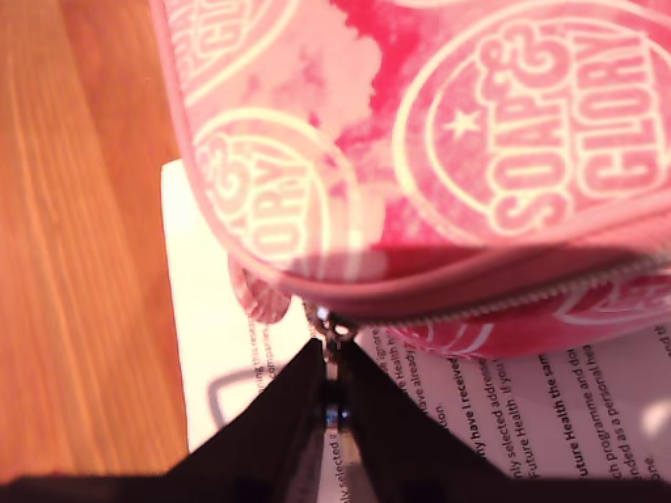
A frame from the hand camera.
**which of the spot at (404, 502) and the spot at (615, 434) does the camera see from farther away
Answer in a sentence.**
Depth comparison of the spot at (404, 502) and the spot at (615, 434): the farther is the spot at (615, 434).

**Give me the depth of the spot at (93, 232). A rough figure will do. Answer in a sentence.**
The spot at (93, 232) lies at roughly 25 centimetres from the camera.

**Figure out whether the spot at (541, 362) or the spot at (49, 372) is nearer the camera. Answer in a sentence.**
Comparing the spot at (49, 372) with the spot at (541, 362), the nearer to the camera is the spot at (541, 362).

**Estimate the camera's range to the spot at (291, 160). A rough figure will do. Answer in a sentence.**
The distance from the camera to the spot at (291, 160) is 12 centimetres.

